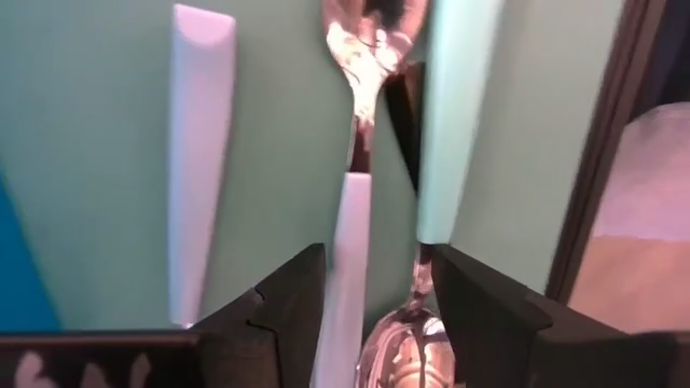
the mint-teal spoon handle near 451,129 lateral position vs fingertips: right by 2 cm
